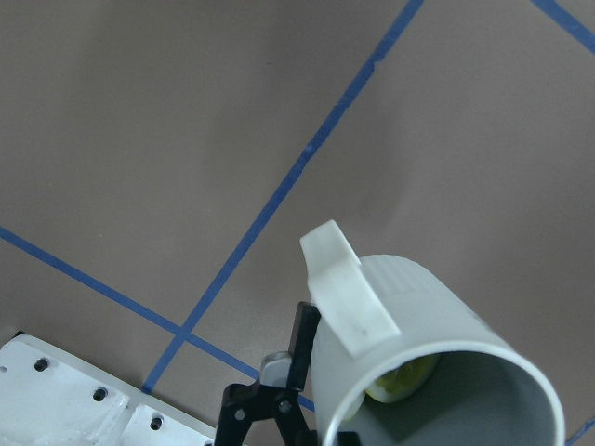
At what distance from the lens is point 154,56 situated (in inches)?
12.88

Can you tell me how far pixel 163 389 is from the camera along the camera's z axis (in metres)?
0.424

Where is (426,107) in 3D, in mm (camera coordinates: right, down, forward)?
(100, -93, 338)

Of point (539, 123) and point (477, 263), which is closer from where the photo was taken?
point (539, 123)

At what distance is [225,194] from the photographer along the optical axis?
361 millimetres

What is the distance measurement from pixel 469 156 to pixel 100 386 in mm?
389

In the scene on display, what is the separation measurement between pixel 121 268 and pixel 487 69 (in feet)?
1.127

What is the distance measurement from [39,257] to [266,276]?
0.200 meters

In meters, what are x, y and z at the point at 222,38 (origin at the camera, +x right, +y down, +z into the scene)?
(-0.056, -0.140, 0.323)

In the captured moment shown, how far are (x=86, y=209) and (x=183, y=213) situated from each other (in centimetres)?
8.2

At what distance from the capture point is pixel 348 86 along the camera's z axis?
334mm

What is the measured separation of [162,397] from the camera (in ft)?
1.400

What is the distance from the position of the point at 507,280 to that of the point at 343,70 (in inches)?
9.15

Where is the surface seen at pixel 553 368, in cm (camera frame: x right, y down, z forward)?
(24.6, 13.8, 41.5)

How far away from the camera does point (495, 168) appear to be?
1.159 ft

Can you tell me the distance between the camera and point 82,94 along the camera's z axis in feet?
1.103

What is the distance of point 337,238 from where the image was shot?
7.12 inches

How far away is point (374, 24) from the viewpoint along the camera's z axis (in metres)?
0.320

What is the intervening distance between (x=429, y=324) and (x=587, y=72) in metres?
0.292

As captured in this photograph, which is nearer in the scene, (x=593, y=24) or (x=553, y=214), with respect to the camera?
(x=593, y=24)

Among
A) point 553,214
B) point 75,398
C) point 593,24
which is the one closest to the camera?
point 593,24

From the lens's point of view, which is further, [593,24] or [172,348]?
[172,348]

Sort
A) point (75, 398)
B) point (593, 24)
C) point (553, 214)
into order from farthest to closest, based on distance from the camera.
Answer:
1. point (75, 398)
2. point (553, 214)
3. point (593, 24)
